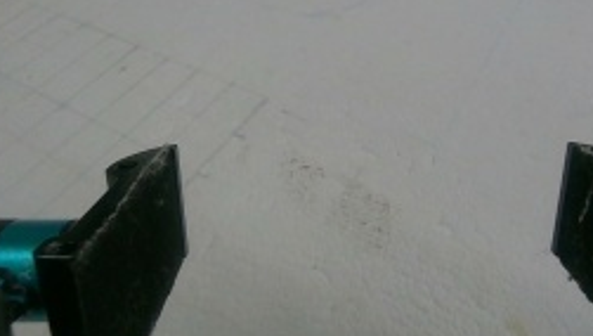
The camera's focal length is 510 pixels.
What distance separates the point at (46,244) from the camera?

7.0 cm

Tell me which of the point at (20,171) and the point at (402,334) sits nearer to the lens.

the point at (402,334)

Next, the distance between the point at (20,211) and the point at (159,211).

13.0 cm

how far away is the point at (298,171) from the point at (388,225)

4.1 cm

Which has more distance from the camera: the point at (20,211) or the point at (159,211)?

the point at (20,211)

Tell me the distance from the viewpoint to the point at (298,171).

19.9 cm

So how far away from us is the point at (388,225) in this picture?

18.0 cm

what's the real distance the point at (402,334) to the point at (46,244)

11.5 cm

